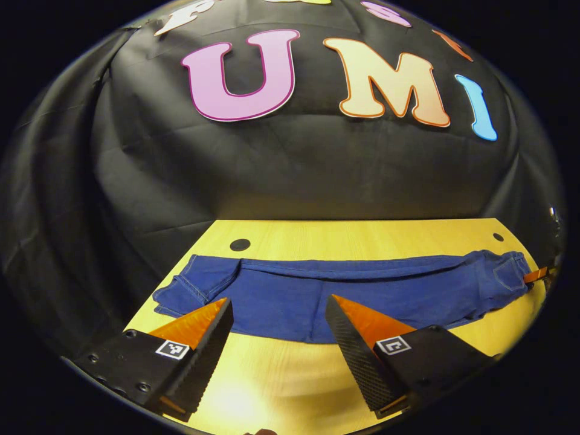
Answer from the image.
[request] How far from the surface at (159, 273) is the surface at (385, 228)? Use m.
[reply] 0.903 m
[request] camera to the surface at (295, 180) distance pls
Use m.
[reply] 0.491 m
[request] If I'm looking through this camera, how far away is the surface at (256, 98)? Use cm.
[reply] 36.0 cm
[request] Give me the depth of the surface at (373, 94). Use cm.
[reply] 32.3 cm
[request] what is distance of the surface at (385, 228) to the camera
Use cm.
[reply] 50.3 cm
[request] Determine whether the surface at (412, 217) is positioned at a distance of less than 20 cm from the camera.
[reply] No
